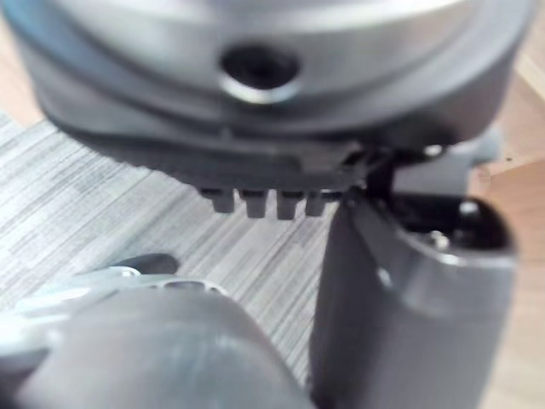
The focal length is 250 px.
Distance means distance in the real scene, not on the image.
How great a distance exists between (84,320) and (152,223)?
46.8cm

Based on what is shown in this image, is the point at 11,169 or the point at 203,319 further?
the point at 11,169

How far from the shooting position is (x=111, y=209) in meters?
0.499

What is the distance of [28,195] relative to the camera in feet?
1.532

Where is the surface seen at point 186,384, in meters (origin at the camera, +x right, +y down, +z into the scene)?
(-0.027, 0.046, 0.071)

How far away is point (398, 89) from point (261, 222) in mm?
548

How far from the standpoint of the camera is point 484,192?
675mm

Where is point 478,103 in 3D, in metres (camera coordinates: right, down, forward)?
(0.034, -0.020, 0.044)

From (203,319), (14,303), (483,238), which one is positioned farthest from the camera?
(14,303)

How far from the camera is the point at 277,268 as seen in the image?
0.581m

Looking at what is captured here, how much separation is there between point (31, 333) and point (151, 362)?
5.7 centimetres

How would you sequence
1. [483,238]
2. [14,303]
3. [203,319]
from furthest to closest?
[14,303], [203,319], [483,238]

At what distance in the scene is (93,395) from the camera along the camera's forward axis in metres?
0.072

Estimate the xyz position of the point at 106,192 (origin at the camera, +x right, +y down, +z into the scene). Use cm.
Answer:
(-35.1, -5.2, 50.1)

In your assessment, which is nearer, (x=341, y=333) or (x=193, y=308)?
(x=341, y=333)

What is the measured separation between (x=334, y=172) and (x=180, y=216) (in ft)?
1.717

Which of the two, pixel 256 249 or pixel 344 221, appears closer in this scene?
pixel 344 221

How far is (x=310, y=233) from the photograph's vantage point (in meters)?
0.618

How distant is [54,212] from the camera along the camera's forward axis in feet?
1.553

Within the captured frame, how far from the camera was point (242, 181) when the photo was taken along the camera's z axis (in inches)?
2.94

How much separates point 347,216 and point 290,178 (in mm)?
20

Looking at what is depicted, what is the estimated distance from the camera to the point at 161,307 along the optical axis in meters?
0.097

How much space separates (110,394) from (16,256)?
56.8 centimetres
